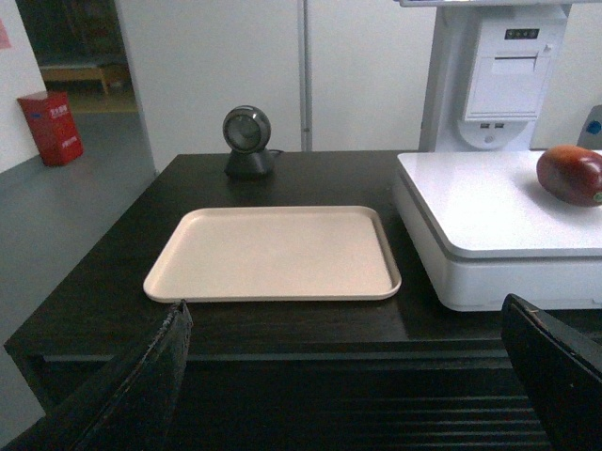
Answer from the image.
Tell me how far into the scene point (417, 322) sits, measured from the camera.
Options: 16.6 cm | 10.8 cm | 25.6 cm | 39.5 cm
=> 39.5 cm
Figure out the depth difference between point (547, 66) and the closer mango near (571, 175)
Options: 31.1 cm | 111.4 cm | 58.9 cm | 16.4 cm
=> 16.4 cm
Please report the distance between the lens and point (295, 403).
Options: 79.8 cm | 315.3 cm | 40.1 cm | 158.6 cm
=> 40.1 cm
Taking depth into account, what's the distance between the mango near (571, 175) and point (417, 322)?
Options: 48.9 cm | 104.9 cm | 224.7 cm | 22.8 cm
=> 22.8 cm
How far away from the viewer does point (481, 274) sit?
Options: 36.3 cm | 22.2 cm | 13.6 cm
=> 36.3 cm
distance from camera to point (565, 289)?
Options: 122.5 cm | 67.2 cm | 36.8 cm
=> 36.8 cm
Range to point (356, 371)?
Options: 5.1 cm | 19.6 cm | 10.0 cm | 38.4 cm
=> 38.4 cm
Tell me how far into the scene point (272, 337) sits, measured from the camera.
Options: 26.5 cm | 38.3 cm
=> 38.3 cm
